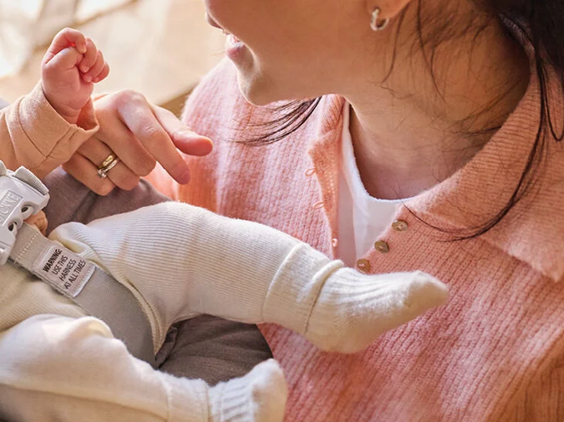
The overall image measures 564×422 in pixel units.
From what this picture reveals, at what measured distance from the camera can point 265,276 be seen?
1.00 m

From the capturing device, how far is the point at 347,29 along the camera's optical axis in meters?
1.02

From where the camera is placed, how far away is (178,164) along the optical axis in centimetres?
118

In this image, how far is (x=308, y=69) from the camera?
1044 mm

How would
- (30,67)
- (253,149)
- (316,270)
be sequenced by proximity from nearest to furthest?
(316,270) → (253,149) → (30,67)

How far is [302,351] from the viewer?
1.13 metres

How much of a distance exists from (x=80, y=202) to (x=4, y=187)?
0.54 ft

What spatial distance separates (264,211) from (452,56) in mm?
325

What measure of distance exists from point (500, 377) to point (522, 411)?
5cm

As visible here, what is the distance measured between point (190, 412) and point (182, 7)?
81.0 inches

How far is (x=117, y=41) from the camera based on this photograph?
2.61m

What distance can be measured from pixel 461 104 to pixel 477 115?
2 cm

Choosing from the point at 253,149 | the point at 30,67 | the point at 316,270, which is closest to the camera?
the point at 316,270

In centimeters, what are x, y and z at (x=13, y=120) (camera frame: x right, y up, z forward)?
(-32, 11, 113)

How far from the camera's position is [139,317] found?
1.02 m

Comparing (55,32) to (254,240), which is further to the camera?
(55,32)

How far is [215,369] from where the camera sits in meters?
1.03

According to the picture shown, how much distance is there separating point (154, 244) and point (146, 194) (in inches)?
6.6

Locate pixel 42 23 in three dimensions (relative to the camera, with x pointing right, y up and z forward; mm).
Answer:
(-622, 489, 2471)

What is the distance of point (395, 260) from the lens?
3.57 ft

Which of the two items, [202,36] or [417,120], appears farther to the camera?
[202,36]

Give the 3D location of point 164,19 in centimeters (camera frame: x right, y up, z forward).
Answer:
(-33, 54, 272)
